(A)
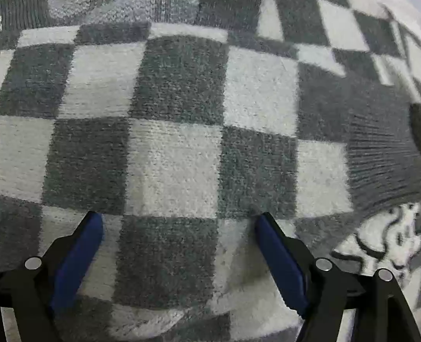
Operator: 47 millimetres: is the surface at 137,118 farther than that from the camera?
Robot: Yes
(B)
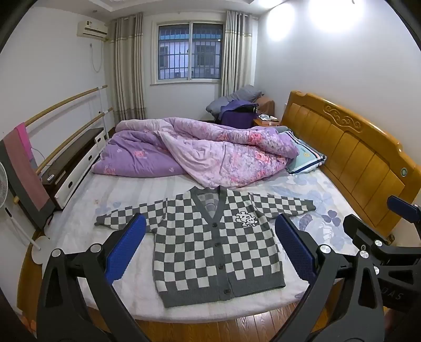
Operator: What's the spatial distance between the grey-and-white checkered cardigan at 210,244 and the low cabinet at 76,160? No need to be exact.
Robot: About 1940 millimetres
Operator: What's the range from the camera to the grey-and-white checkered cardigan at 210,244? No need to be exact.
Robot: About 679 millimetres
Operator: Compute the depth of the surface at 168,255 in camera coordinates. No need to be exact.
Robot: About 628 millimetres
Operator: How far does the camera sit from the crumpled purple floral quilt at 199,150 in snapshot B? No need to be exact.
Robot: About 1151 millimetres
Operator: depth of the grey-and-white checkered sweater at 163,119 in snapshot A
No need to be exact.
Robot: About 114 millimetres
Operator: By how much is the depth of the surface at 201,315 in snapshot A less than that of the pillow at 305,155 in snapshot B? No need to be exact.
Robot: 1118 millimetres
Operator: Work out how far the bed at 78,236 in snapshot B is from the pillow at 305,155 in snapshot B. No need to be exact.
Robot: About 1736 millimetres
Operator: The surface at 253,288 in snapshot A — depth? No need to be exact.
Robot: About 115 millimetres
